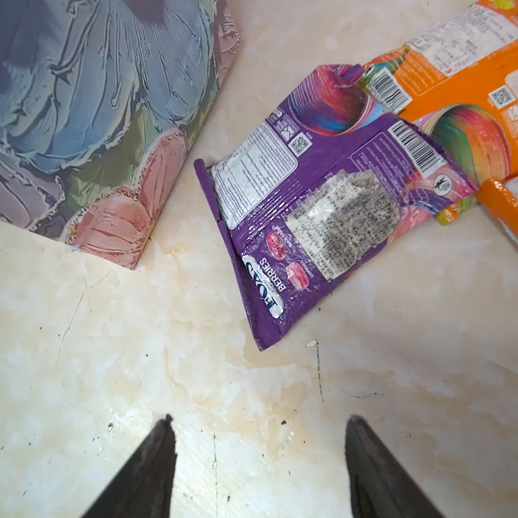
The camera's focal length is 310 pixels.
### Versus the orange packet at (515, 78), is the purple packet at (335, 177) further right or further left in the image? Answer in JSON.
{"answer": "left"}

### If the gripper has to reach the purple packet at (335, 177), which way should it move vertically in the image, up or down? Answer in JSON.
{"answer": "up"}

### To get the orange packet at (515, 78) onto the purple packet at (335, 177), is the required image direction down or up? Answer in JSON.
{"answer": "down"}

